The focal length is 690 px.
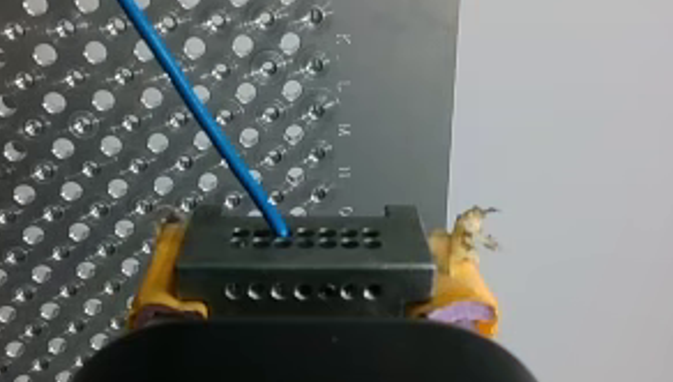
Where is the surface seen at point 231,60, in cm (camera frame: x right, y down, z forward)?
(-4.5, -5.6, 30.0)

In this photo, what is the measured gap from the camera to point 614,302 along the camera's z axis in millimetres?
483

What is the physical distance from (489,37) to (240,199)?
17.3 centimetres

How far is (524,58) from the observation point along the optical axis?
403mm

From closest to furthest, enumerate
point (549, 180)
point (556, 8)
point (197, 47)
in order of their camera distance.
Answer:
point (197, 47)
point (556, 8)
point (549, 180)

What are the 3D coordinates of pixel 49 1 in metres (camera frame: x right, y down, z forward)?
(-0.116, -0.077, 0.281)

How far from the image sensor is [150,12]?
0.29 m

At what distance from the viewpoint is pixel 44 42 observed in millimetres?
286

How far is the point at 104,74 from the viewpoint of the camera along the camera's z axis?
29.5 cm

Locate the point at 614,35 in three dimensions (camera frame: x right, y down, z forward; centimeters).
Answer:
(15.7, -8.8, 40.5)

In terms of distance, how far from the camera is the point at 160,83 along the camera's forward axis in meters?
0.30

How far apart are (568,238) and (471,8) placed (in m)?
0.17

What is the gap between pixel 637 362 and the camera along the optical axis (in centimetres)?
51.0

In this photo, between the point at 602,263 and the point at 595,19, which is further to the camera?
the point at 602,263

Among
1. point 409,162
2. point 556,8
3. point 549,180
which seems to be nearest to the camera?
point 409,162

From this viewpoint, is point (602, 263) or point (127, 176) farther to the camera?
point (602, 263)

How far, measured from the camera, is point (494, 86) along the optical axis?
40.8 cm

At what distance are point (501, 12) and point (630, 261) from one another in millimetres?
195

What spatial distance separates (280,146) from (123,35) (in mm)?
82

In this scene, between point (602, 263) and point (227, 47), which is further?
point (602, 263)

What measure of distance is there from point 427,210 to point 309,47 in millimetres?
99

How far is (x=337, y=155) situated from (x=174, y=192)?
0.08 m

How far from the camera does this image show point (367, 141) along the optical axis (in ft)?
1.06
